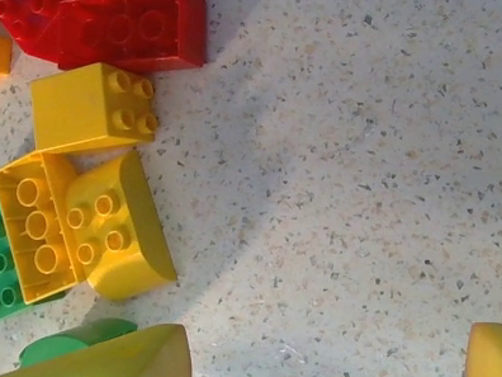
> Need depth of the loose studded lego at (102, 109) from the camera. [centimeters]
20.2 centimeters.
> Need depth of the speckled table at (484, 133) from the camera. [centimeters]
18.8 centimeters.
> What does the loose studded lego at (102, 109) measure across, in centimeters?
That'd be about 4.9 centimeters.
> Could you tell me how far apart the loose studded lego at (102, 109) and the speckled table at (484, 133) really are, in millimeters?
153 millimeters or so.
